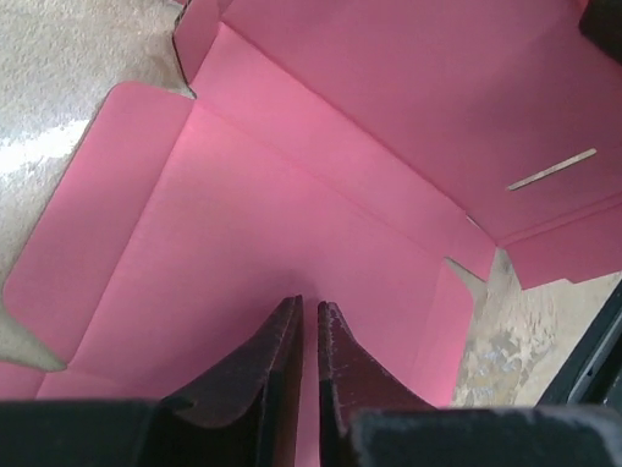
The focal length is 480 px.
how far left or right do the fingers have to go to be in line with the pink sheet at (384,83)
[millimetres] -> right 24
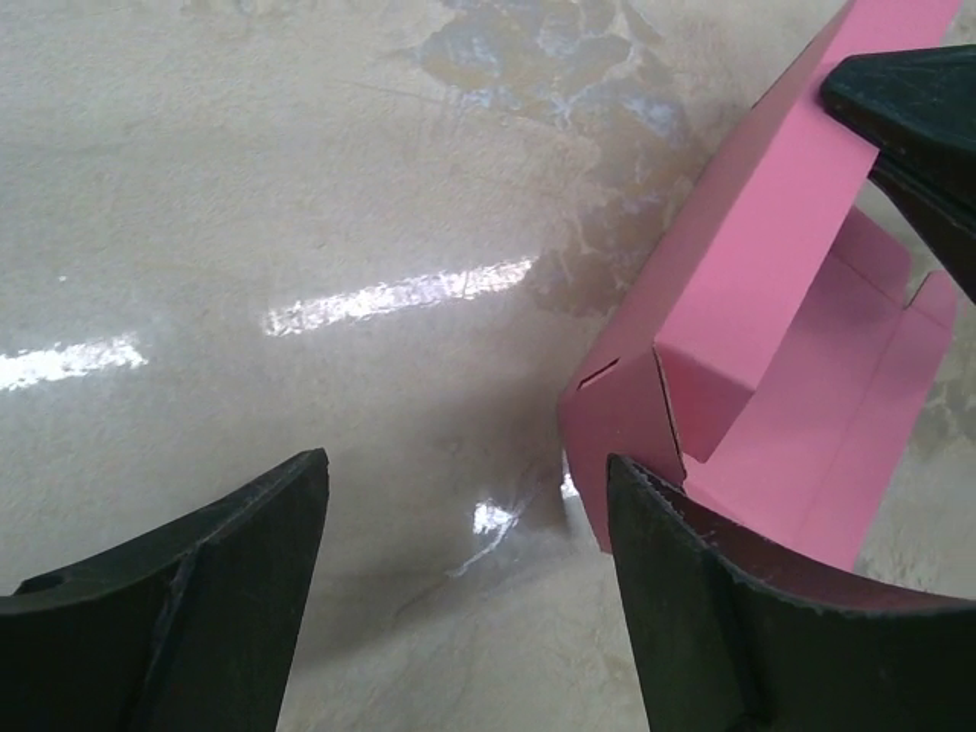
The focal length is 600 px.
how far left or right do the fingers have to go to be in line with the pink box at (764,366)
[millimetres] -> right 62
